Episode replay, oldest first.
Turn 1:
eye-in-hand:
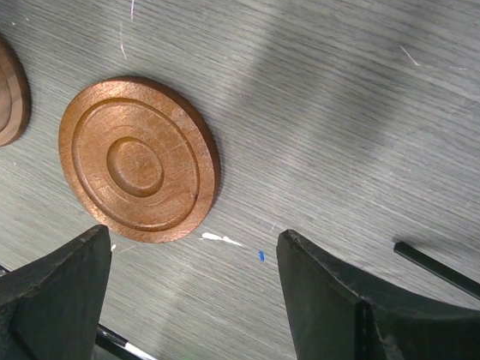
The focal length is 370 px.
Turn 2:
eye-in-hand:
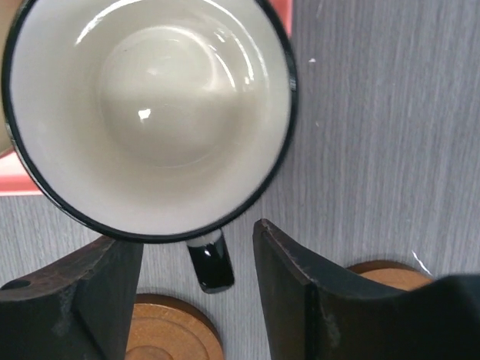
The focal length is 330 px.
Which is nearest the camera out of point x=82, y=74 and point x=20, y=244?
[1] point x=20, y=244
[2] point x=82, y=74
[2] point x=82, y=74

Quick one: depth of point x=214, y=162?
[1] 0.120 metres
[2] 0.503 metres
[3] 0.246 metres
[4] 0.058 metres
[1] 0.120 metres

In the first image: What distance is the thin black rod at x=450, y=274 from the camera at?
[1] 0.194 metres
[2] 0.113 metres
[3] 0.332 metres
[1] 0.194 metres

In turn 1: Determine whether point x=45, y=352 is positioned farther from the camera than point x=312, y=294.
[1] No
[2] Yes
[1] No

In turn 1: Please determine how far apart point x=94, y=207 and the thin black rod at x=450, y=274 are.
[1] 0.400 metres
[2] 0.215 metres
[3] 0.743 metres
[2] 0.215 metres

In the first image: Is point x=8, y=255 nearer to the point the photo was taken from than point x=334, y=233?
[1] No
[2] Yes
[1] No

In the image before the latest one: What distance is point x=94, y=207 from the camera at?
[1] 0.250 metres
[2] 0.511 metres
[1] 0.250 metres

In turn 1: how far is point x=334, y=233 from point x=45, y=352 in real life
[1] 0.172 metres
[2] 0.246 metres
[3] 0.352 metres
[1] 0.172 metres

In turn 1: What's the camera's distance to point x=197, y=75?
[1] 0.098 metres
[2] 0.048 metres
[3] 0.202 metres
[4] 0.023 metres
[3] 0.202 metres

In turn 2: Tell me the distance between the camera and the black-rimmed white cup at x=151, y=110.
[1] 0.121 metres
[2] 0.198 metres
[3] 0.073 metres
[1] 0.121 metres

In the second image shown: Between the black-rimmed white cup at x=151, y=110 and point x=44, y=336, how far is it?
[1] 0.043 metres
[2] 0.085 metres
[2] 0.085 metres

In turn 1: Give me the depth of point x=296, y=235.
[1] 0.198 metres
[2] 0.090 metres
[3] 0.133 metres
[3] 0.133 metres

